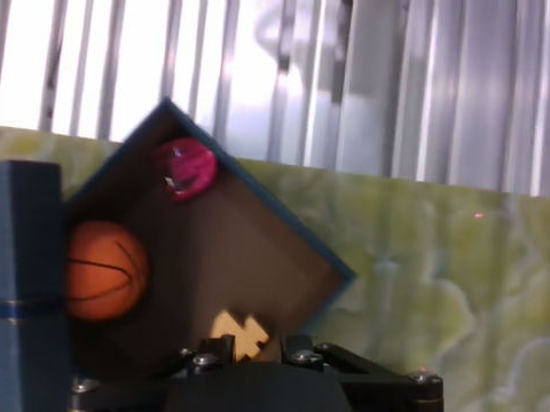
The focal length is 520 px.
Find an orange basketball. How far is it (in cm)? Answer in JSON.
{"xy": [107, 255], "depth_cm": 29.8}
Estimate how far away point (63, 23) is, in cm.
36.4
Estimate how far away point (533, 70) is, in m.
0.363
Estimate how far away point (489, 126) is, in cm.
36.1
